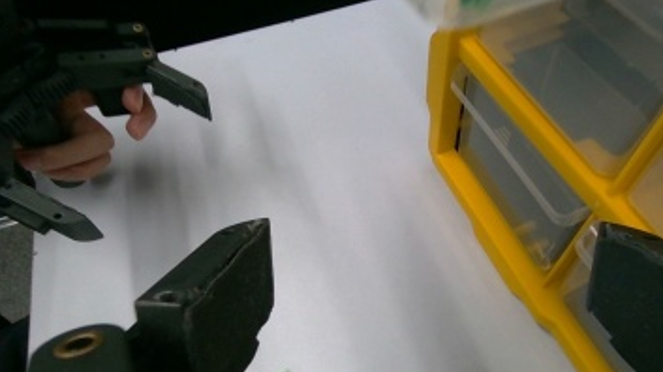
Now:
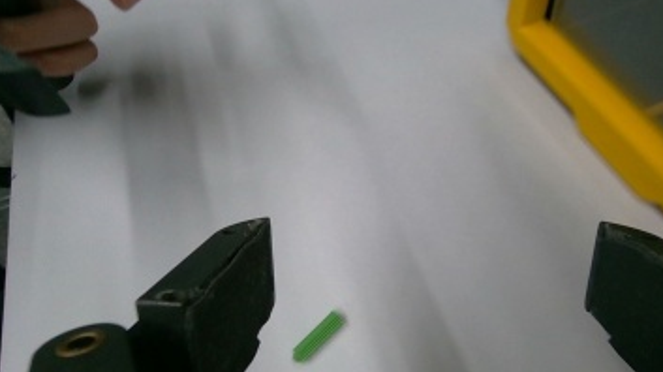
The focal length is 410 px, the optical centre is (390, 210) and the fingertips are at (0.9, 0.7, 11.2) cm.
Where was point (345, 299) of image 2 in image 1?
[293, 362]
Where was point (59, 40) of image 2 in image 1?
[85, 156]
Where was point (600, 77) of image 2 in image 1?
[488, 199]
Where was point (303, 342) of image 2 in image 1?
out of view
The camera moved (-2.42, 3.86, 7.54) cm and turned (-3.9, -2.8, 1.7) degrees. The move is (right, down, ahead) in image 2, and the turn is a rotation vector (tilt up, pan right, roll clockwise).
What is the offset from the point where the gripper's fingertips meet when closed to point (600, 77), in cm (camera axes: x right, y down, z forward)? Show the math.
Match in image 1: (488, 199)
Lens distortion: small
With the camera's turn undone = (488, 199) rotated by (3.9, 2.8, -1.7) degrees = (509, 167)
Disparity in x = 509 - 600 = -91 px
Pixels from centre = 509 - 390 = 119 px
Depth = (focal length × move right - pixels from centre × move ahead) / disparity = (410 × (-2.42) - 119 × 7.54) / (-91) = (-992.2 - 897.26) / (-91) = -1889.46 / (-91) = 20.8 cm
Right of the camera = (x - centre x) × depth / focal length = (600 - 390) × 20.8 / 410 = 10.7 cm
Down from the camera = (y - centre y) × depth / focal length = (77 - 210) × 20.8 / 410 = -6.7 cm
From the fingertips = (right, down, depth) - fingertips = (10.7, -6.7, 20.8) - (0.9, 0.7, 11.2) = (9.8, -7.4, 9.6) cm
Would closing now pinch that exact spot? no
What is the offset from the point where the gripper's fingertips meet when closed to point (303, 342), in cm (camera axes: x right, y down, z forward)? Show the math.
Match in image 1: out of view, so can't triangulate
Depth by eye ≈ 17.6 cm
Right of the camera = (x - centre x) × depth / focal length = (303 - 390) × 17.6 / 410 = -3.7 cm
Down from the camera = (y - centre y) × depth / focal length = (342 - 210) × 17.6 / 410 = 5.7 cm
From the fingertips = (right, down, depth) - fingertips = (-3.7, 5.7, 17.6) - (0.9, 0.7, 11.2) = (-4.6, 5.0, 6.4) cm
Would closing now pinch that exact spot? no
